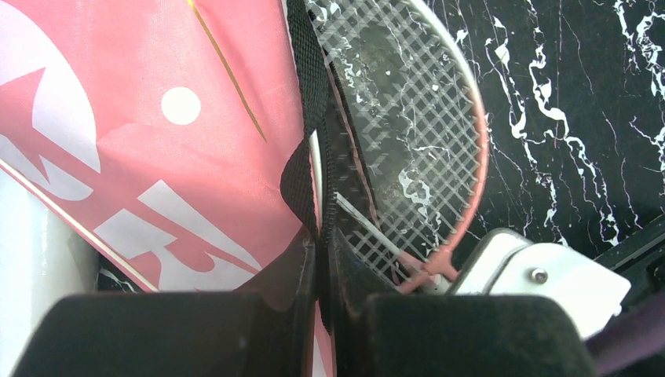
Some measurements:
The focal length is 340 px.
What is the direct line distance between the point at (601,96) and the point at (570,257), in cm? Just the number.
34

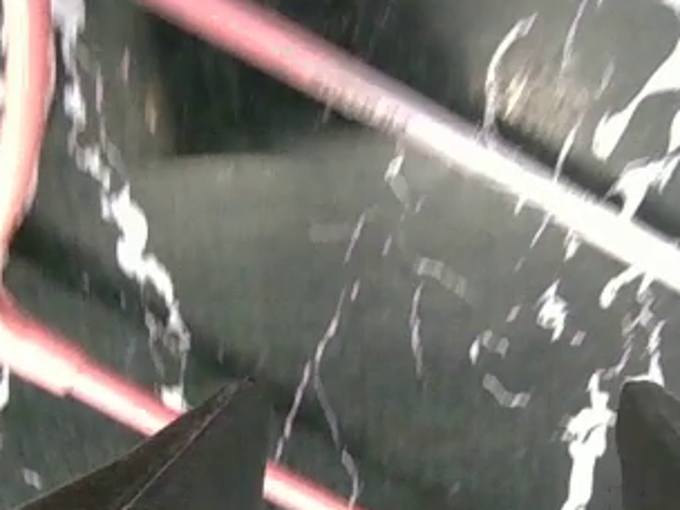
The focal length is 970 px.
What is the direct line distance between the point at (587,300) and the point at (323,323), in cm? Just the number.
6

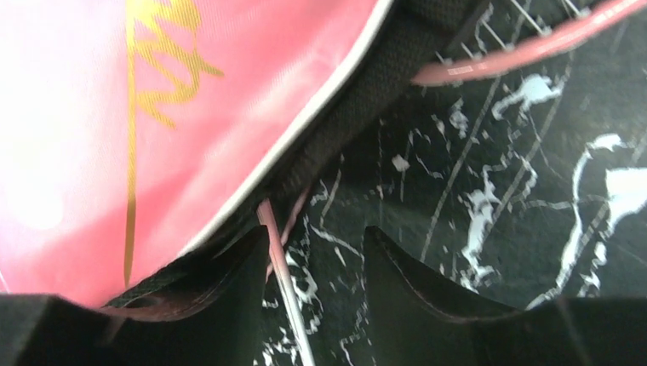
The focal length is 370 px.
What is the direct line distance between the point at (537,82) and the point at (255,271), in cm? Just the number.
11

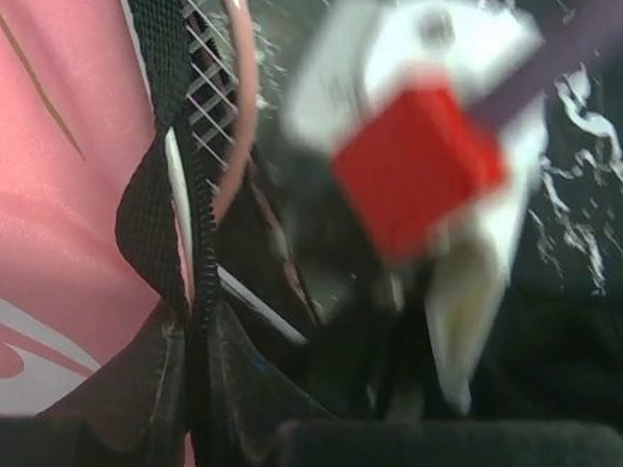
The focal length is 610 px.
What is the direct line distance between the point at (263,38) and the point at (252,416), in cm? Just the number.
28

